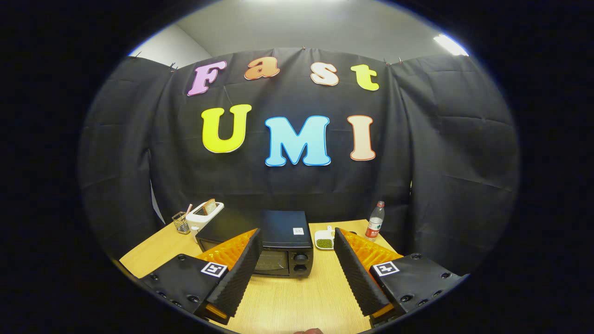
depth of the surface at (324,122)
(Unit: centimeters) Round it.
It's about 80 centimeters away.

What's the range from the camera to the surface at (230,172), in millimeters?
Roughly 772 millimeters.

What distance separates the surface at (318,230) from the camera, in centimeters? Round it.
The surface at (318,230) sits about 67 centimeters away.

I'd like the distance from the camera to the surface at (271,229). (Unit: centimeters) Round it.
40 centimeters, roughly.

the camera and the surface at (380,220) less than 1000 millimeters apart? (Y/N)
Y

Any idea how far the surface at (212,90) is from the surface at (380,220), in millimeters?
approx 1248 millimeters

